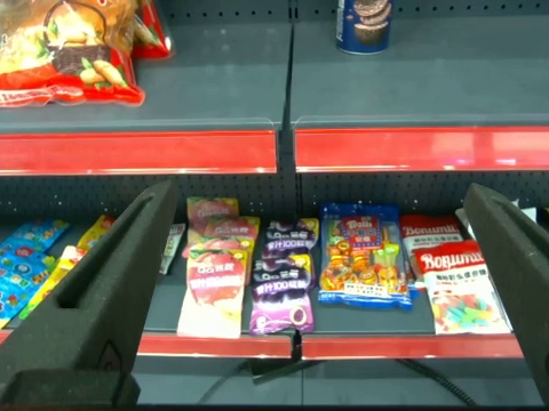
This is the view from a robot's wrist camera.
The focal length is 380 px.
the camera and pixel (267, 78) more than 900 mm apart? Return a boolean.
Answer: false
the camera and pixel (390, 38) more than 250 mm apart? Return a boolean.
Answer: true
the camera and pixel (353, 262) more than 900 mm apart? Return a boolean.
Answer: false
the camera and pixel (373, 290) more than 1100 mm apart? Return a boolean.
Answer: false
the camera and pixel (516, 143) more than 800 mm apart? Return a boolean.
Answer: false
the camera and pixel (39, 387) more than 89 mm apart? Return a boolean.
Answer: false
